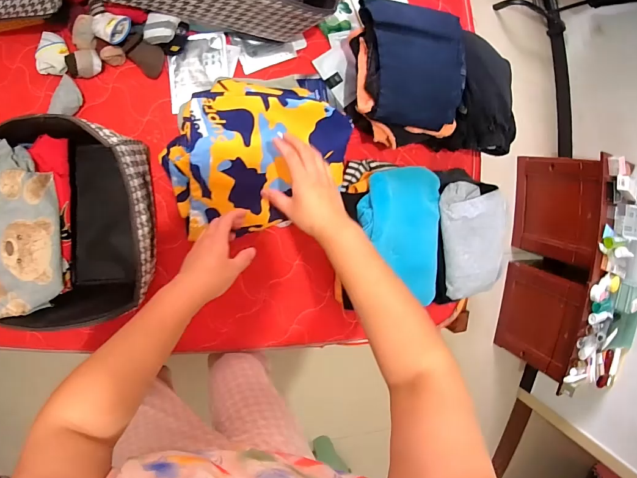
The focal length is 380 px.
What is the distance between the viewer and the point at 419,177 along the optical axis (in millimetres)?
773

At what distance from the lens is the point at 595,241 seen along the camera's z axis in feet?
3.58

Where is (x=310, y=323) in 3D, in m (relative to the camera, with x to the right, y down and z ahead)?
(-0.016, 0.198, 0.866)

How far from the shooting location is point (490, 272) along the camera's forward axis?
33.05 inches

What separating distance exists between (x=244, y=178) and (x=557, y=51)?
1743 mm

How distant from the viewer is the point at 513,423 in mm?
1777

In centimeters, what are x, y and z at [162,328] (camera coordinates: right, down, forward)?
(-17.5, 10.3, 39.1)

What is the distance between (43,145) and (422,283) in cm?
80.2

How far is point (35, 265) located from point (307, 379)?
108.3 centimetres

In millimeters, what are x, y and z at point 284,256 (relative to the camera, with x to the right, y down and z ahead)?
(-74, 37, 819)

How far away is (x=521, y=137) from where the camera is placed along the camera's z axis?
143.6cm

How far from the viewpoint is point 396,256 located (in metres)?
0.74

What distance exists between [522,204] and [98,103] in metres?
1.56

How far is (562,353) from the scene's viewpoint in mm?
1170

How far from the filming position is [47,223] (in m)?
0.54

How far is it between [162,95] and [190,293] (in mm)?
464

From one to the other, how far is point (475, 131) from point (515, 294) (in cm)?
102.7

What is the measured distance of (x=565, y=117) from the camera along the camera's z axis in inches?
58.23
